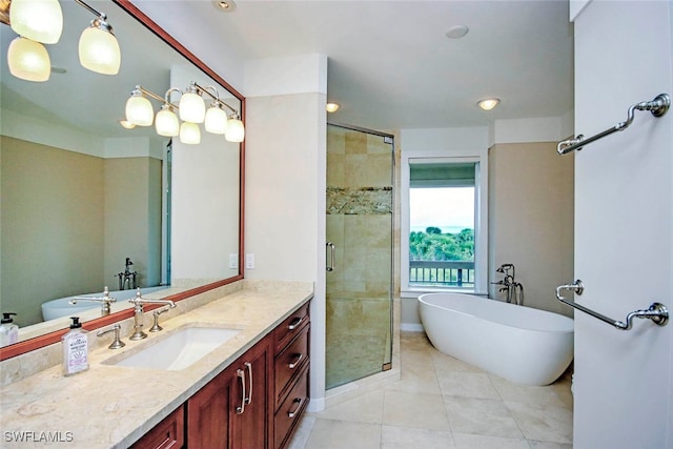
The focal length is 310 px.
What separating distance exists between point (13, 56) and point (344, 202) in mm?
2670

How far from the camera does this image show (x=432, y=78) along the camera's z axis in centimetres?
269

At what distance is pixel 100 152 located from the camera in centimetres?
132

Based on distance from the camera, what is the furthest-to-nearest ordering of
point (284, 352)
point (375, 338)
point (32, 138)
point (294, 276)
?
point (375, 338) > point (294, 276) > point (284, 352) > point (32, 138)

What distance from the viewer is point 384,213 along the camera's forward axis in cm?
348

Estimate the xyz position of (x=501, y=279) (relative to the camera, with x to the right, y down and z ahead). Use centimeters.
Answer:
(196, 65, 373)

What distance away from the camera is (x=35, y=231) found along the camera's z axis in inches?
42.4

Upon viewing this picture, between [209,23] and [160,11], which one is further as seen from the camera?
[209,23]

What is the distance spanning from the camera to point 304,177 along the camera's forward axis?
2336 millimetres

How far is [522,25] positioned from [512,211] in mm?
2243

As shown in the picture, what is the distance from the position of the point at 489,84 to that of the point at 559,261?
2180 millimetres

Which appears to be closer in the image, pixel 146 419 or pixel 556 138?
pixel 146 419

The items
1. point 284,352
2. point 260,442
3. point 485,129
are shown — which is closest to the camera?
point 260,442

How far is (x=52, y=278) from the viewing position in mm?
1145

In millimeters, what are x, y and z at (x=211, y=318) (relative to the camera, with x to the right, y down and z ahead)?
(-656, 493, 1646)

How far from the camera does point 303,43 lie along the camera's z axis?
218 centimetres

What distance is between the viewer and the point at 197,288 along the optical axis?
1.92 metres

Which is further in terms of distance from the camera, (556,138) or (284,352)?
(556,138)

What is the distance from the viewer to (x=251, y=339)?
4.38 feet

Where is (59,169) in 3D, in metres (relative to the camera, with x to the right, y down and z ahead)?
(-1.01, -0.20, 1.15)

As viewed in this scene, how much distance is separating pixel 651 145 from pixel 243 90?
2.39m

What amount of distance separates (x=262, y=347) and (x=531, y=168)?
3.63 meters

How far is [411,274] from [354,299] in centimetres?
143
